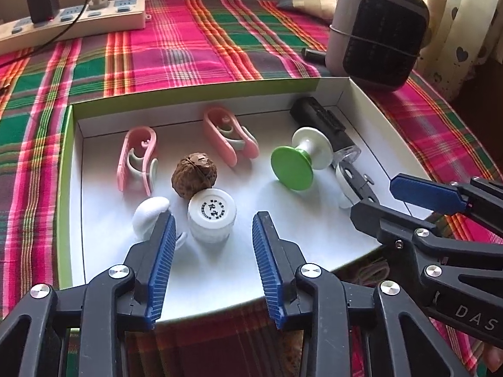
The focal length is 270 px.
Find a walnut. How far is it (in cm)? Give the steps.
Pixel: (194, 174)
Endpoints: (172, 186), (214, 163)
Size in pixels = √((214 − 172)² + (186 − 163)²) = 48 px
Actual size ≈ 2.7 cm
Distance from the camera = focal length × actual size / size in pixels = 270 × 2.7 / 48 = 15.2 cm
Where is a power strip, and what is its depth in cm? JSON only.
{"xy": [124, 14], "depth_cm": 30.9}
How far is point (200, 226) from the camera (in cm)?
13.8
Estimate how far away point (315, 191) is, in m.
0.180
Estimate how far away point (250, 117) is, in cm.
22.2
